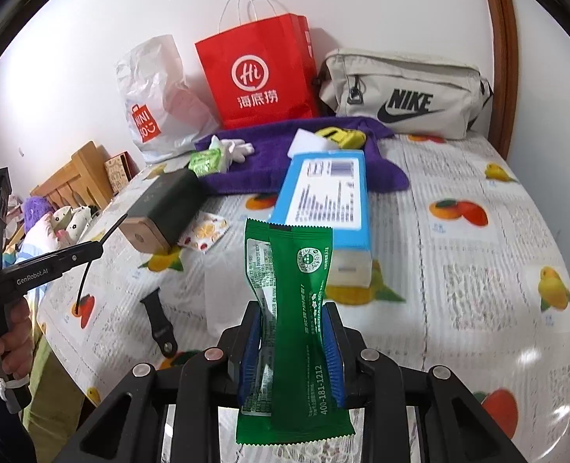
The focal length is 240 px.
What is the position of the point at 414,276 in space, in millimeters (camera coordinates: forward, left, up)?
(204, -123, -42)

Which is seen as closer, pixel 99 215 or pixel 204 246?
pixel 204 246

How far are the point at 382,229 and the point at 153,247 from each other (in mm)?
298

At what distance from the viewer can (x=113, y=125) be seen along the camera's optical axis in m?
0.724

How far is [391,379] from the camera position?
2.36 inches

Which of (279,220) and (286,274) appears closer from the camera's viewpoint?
(286,274)

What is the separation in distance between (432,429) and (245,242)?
0.401ft

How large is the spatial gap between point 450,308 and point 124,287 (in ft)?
1.265

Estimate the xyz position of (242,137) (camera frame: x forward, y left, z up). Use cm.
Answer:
(50.3, 9.6, 21.0)

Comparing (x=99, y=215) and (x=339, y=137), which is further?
(x=99, y=215)

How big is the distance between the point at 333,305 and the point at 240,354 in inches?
2.05

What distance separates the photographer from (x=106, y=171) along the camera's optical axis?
849 mm

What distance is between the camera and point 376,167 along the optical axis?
29.5cm

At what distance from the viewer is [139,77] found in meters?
0.401

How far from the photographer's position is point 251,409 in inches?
3.23

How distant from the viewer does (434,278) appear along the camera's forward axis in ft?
0.643

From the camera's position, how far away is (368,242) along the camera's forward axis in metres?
0.179

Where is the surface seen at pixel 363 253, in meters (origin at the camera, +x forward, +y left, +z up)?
(0.177, -0.060, -0.016)

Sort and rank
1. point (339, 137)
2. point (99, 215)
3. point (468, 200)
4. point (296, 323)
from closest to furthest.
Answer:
1. point (296, 323)
2. point (468, 200)
3. point (339, 137)
4. point (99, 215)

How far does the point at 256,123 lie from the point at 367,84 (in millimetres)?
264

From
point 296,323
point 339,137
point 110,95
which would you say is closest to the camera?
point 296,323

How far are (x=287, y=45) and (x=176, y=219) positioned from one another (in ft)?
1.285

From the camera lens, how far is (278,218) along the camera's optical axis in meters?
0.214
